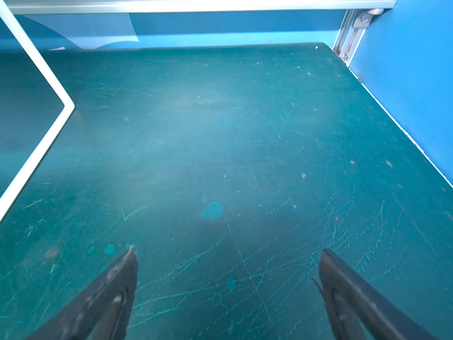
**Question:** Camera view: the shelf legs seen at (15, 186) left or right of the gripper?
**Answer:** Left.

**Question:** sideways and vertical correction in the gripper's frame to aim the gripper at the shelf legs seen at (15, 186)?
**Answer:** 0.202 m to the left, 0.025 m down.

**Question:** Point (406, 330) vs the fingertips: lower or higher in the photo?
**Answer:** Lower.

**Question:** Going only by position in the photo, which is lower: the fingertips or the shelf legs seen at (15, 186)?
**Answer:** The fingertips.

